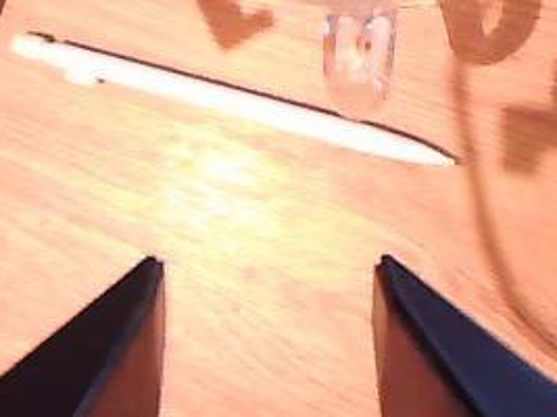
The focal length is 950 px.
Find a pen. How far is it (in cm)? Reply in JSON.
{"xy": [84, 63], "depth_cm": 31.4}
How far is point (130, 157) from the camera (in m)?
0.316
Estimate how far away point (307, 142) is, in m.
0.300
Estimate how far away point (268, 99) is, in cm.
30.1
